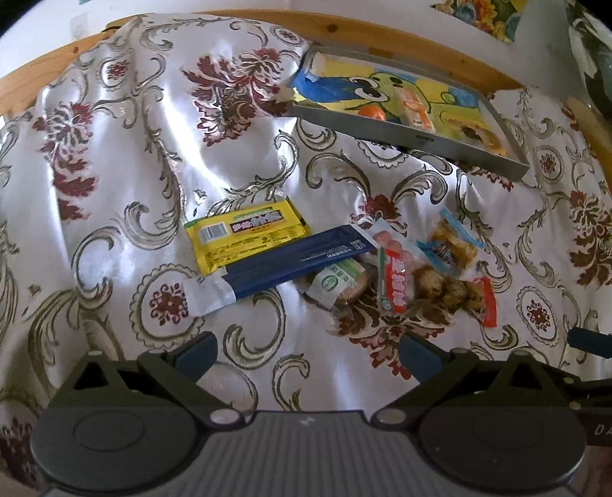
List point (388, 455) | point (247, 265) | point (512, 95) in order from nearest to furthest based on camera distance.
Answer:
1. point (388, 455)
2. point (247, 265)
3. point (512, 95)

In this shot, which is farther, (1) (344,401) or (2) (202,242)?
(2) (202,242)

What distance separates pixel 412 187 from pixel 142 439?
0.978 feet

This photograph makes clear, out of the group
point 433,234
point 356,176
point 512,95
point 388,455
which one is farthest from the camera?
point 512,95

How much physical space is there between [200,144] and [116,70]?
0.177m

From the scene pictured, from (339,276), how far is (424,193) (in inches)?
5.57

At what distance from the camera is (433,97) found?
0.417 meters

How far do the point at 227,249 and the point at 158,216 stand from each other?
8.0cm

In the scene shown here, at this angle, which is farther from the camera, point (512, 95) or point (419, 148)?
point (512, 95)

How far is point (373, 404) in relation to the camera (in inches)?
7.28

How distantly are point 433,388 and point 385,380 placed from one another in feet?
0.468

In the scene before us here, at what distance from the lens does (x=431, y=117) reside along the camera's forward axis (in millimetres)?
378

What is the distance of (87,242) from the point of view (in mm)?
180

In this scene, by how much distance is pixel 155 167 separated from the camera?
242mm

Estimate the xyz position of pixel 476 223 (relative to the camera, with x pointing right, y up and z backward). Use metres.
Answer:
(0.213, 0.054, -0.312)

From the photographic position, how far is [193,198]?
0.801 ft

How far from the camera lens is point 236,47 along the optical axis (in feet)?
0.999

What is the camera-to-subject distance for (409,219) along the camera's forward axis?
300mm

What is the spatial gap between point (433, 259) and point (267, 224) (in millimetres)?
175

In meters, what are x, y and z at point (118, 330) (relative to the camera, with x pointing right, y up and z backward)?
(-0.139, -0.047, -0.170)

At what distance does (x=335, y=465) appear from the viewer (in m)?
0.045

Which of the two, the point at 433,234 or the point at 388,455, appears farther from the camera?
the point at 433,234

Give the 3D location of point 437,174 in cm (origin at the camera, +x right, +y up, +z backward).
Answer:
(13.6, 9.7, -26.9)
